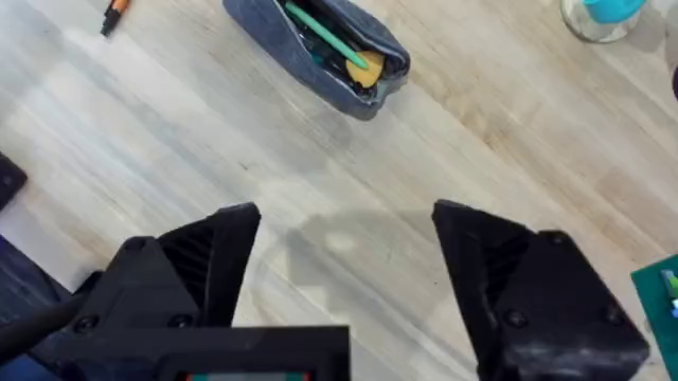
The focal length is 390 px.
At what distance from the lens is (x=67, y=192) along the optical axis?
449 millimetres

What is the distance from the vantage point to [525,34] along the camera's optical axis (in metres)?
0.48

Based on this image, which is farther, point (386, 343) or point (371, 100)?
point (386, 343)

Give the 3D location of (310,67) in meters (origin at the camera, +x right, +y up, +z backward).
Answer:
(-0.036, 0.128, -0.419)

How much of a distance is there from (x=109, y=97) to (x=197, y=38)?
0.408 feet

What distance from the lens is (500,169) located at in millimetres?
473

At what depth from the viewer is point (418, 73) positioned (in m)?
0.47

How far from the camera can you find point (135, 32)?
1.501ft

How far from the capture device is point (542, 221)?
0.47m

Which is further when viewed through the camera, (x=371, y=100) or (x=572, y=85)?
(x=572, y=85)

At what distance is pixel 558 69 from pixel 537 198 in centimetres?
16.3

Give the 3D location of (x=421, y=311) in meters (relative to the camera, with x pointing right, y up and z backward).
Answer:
(0.093, -0.152, -0.464)

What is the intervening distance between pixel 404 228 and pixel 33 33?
1.617 ft

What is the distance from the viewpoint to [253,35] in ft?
1.47

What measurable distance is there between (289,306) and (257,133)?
208 millimetres

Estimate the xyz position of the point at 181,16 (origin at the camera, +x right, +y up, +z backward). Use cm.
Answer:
(-19.3, 20.1, -46.1)

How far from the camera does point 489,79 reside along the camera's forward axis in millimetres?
476

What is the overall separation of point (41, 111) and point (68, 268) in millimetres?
185

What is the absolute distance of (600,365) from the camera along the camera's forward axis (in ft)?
0.33

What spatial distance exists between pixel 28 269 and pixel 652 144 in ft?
5.29
